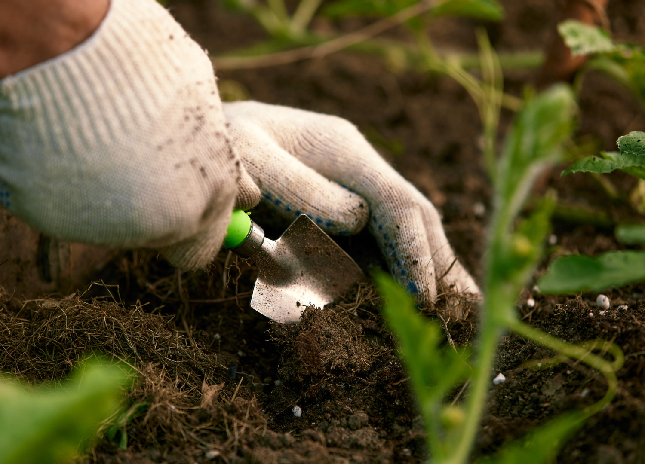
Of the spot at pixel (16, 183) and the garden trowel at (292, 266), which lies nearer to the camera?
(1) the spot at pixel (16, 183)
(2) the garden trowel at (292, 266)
(1) the spot at pixel (16, 183)

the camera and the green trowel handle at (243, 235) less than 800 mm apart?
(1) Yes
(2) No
(1) Yes

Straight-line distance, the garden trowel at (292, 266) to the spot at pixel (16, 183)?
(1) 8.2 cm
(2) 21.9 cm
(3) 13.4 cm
(3) 13.4 cm

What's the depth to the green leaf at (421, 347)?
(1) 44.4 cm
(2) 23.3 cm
(2) 23.3 cm

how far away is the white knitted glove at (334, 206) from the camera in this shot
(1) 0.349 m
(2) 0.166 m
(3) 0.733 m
(1) 0.349 m

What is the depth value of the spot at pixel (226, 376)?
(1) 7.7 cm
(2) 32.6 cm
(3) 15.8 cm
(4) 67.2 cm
(2) 32.6 cm

